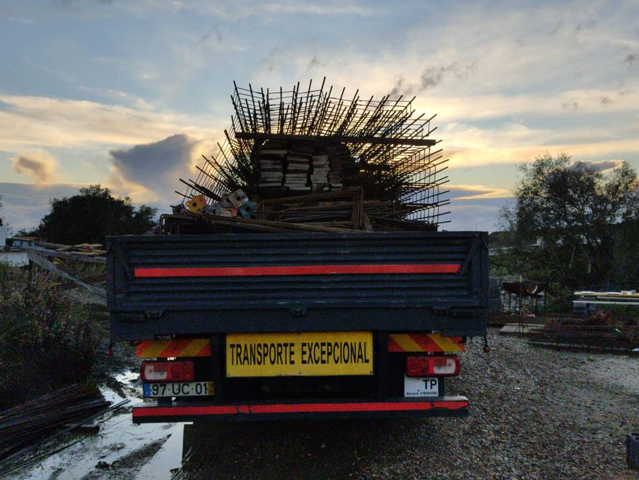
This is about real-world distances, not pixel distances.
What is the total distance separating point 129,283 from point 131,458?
6.17 feet

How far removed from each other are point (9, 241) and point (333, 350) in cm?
3768

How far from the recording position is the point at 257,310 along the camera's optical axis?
4.24 meters

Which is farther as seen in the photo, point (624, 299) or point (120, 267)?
point (624, 299)

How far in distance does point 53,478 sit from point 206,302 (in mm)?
2112

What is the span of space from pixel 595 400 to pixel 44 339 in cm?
716

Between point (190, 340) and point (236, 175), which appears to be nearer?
point (190, 340)

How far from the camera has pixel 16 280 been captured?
8.65 metres

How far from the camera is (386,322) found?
429cm

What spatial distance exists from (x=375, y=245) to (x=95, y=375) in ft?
18.1

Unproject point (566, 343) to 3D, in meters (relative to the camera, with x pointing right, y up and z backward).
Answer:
(4.96, -2.07, -11.01)

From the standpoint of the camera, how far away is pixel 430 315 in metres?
4.30

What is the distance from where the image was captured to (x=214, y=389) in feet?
14.4

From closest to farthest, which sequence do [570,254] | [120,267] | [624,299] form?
1. [120,267]
2. [624,299]
3. [570,254]

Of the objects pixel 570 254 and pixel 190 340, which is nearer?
pixel 190 340

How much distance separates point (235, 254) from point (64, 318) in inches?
190

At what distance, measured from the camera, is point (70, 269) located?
65.9 feet

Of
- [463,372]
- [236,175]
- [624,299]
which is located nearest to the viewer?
[463,372]

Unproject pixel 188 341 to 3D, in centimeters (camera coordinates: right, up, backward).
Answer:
(-106, -82, -444)

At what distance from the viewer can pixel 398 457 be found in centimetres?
475

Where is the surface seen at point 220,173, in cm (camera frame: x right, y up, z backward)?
(-175, 116, -965)

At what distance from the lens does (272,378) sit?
15.3 ft

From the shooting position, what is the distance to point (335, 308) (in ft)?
13.9
